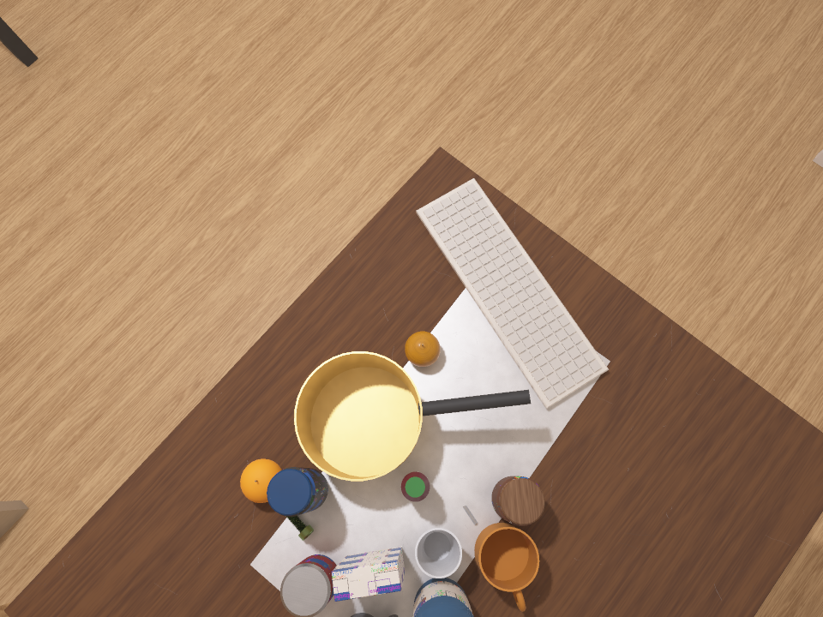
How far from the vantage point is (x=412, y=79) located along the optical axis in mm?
2265

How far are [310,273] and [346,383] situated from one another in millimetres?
1063

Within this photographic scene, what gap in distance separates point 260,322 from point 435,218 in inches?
42.38

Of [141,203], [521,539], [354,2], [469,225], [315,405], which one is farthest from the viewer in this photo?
[354,2]

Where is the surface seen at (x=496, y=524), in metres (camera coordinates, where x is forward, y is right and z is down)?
(0.971, 0.137, 0.349)

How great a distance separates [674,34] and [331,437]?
2.118 metres

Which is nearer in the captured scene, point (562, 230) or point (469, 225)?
point (469, 225)

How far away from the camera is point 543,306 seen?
1.079 m

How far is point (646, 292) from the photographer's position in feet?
6.652

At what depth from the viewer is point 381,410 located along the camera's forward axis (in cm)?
104.7

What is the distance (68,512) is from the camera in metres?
1.874

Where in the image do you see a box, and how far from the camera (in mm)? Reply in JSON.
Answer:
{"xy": [369, 574], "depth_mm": 820}

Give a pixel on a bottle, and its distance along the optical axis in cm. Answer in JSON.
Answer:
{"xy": [415, 487], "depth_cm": 90.9}

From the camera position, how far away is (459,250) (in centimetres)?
111.0

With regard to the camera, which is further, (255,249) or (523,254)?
(255,249)

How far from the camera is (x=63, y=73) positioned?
2.301m

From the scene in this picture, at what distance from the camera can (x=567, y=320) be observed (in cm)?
107.1

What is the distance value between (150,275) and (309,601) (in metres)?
1.519

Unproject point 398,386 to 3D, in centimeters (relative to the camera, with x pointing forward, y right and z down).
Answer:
(105.8, -2.3, 13.6)
